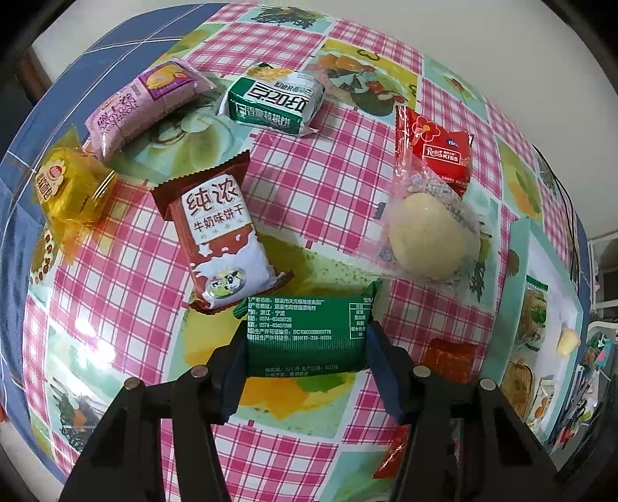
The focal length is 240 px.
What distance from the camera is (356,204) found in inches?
6.15

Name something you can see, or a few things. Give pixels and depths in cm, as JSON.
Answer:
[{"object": "milk biscuit pack", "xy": [224, 239], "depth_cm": 11.2}, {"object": "table", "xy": [309, 185], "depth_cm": 15.2}, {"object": "printed packet", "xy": [309, 332], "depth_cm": 10.5}]

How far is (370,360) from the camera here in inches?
3.94

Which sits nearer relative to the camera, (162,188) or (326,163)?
(162,188)

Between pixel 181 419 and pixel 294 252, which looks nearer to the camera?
pixel 181 419

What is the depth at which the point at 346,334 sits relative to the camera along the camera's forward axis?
4.25 inches

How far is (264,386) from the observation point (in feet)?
0.419

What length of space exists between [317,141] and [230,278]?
4.65 inches

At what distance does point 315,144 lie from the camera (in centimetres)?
15.8

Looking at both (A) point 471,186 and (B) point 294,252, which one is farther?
(A) point 471,186

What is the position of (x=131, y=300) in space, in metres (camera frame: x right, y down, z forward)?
(-0.112, 0.022, 0.119)

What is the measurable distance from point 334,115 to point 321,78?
4.9 centimetres

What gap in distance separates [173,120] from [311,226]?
0.468ft

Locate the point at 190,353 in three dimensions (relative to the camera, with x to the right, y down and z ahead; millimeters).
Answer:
(-70, 52, 122)

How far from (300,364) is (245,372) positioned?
0.082 feet

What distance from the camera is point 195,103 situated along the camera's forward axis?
14.6 cm

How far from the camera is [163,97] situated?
0.115 metres

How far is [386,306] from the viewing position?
0.150 meters
